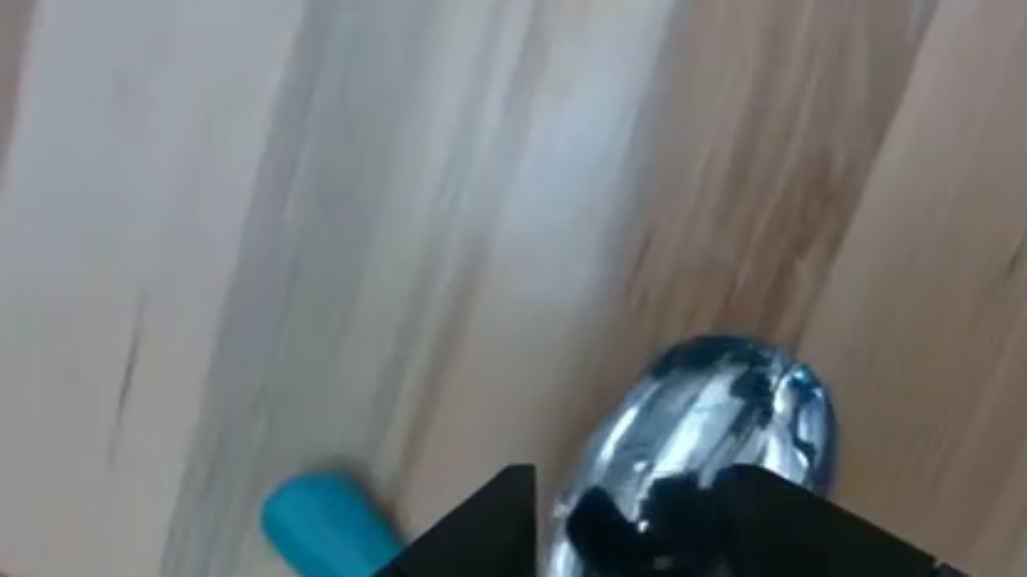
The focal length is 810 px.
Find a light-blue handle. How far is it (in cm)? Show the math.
Location: (325, 528)
Opposite edges: (288, 558), (370, 499)
Size in the image = √((370 - 288)² + (558 - 499)²) = 101 px
Physical size ≈ 1.6 cm
Distance from the camera = focal length × physical size / size in the image = 810 × 1.6 / 101 = 12.8 cm
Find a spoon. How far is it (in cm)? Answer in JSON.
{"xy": [721, 407], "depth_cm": 10.9}
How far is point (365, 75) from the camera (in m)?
0.12
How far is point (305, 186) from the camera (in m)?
0.12
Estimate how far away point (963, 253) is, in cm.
10.9
